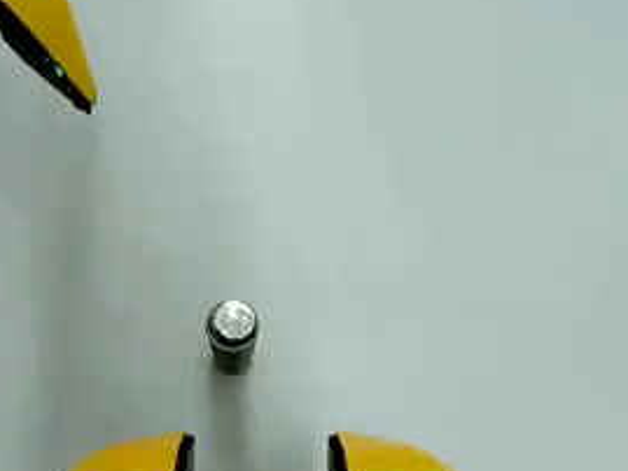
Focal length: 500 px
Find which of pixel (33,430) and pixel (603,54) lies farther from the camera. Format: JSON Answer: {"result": "pixel (603,54)"}
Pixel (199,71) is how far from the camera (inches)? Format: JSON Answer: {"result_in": 10}
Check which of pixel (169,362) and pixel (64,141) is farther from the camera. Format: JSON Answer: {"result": "pixel (64,141)"}
